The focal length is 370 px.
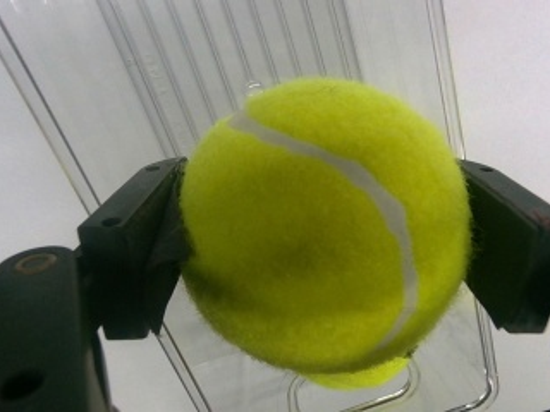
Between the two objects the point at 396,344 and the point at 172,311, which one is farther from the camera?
the point at 172,311

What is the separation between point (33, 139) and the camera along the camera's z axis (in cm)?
16.1

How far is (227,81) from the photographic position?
0.157 metres

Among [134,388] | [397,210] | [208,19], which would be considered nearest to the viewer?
[397,210]

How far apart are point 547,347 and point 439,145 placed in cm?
21.8

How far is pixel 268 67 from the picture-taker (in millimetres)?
156

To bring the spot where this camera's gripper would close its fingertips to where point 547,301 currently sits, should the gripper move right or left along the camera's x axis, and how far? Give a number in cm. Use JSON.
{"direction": "right", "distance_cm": 4.7}

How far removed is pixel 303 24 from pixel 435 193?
10.7 centimetres

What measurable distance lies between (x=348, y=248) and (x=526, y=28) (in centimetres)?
15.4

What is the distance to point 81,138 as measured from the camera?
161 mm

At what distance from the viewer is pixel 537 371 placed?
225mm

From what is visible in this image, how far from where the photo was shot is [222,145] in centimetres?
8.4

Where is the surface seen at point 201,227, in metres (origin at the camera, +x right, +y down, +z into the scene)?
(-0.016, 0.005, 0.084)

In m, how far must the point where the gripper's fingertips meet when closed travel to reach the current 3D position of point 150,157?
0.089

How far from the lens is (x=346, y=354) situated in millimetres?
78

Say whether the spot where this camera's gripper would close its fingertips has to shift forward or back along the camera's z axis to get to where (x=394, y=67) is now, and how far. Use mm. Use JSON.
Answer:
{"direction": "forward", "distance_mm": 52}

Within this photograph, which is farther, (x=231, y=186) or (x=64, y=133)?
(x=64, y=133)

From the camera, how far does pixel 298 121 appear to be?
0.255 ft

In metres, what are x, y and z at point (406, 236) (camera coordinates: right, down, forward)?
(0.026, 0.006, 0.073)

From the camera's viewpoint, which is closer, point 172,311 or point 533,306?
point 533,306

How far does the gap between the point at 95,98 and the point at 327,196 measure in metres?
0.124

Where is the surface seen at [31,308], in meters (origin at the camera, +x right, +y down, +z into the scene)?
(-0.039, 0.017, 0.063)

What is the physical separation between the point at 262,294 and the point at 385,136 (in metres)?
0.042

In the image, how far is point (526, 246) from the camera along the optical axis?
0.239ft

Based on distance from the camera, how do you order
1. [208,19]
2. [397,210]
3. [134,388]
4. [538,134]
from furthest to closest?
[134,388] → [538,134] → [208,19] → [397,210]

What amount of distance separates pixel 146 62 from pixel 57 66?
34 millimetres

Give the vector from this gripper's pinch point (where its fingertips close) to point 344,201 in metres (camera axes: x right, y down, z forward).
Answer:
(0.002, 0.004, -0.034)
